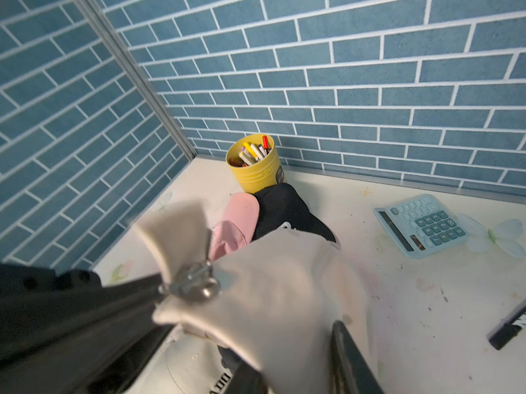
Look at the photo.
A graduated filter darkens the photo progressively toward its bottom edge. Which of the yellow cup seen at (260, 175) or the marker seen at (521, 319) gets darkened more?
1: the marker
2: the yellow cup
1: the marker
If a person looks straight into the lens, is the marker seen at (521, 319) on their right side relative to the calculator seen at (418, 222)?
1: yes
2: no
2: no
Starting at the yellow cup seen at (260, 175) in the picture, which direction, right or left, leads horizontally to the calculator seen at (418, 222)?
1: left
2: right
2: right
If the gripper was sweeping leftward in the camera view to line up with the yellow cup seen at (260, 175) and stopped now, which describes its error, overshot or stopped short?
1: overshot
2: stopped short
2: stopped short
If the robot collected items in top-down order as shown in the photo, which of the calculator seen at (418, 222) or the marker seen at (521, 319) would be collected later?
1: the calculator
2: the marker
2: the marker
